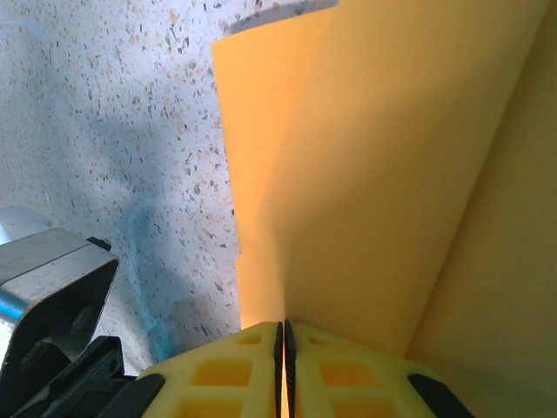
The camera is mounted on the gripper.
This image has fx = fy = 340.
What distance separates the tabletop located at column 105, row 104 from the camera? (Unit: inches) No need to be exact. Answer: 6 inches
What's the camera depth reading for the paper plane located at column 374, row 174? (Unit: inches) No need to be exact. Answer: 3 inches
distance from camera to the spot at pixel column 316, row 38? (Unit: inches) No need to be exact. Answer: 3 inches
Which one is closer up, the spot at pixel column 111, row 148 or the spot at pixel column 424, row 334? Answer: the spot at pixel column 424, row 334
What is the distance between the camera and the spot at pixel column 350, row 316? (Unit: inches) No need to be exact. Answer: 3 inches
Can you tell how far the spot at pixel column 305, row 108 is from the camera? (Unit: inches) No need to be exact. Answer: 3 inches
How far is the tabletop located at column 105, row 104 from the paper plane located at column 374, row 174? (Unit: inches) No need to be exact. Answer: 5 inches
